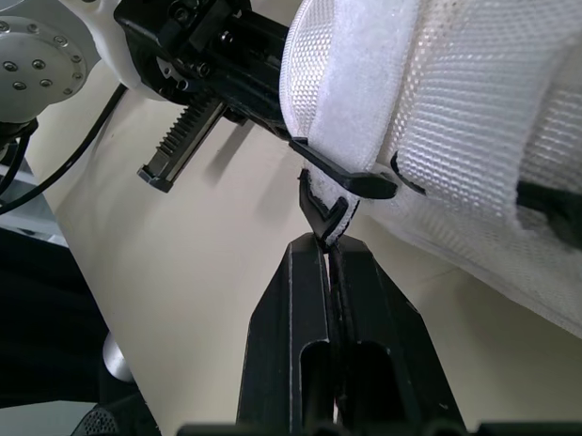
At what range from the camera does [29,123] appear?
222 mm

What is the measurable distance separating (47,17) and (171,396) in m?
0.176

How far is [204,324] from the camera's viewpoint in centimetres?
16.5

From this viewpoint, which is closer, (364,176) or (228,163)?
(364,176)

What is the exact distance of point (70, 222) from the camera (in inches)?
10.37

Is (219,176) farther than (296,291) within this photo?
Yes

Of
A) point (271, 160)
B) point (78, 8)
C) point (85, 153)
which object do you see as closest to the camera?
point (78, 8)

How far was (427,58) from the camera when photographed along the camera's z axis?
61mm

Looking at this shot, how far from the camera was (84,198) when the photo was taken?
0.856ft

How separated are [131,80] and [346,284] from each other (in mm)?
126

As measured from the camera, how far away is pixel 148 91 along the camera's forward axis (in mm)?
154

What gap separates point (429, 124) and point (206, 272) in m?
0.135

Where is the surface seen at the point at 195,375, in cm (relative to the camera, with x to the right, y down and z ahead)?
(-4.2, 6.9, 16.0)

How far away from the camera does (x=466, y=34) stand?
0.186 feet

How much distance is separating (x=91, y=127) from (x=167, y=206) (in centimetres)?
13.3

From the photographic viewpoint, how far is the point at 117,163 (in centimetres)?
24.7

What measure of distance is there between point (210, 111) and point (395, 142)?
0.101 meters

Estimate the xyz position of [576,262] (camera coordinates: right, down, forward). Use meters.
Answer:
(0.045, 0.007, 0.056)

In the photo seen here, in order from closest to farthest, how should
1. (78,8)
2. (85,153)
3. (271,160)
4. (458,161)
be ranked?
(458,161), (78,8), (271,160), (85,153)

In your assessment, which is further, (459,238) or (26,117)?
(26,117)

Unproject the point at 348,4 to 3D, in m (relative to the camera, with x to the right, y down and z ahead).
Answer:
(0.011, -0.040, 0.067)

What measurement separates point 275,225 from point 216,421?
0.270 ft

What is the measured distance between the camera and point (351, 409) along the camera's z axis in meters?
0.064
